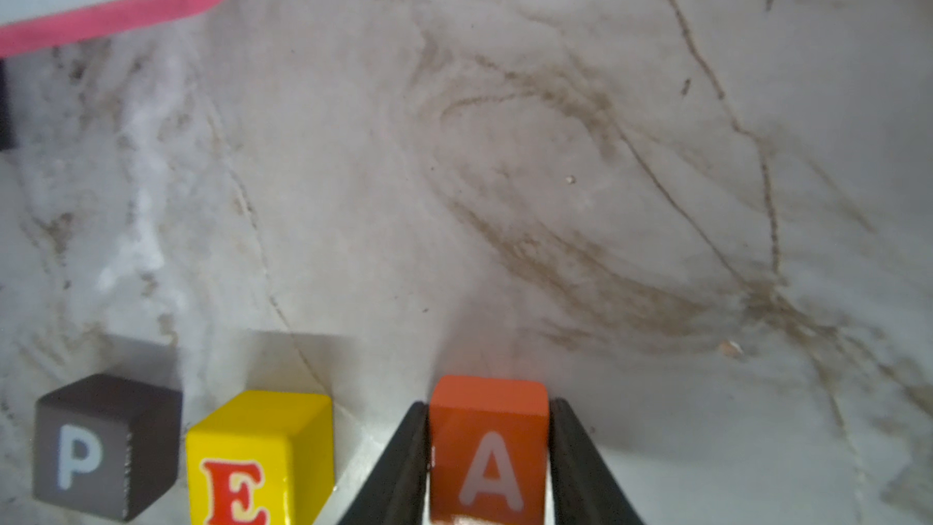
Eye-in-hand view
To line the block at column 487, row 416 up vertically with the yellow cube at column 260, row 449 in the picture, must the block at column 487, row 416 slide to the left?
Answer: yes
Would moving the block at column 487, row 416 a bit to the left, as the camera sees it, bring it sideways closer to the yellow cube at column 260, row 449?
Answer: yes
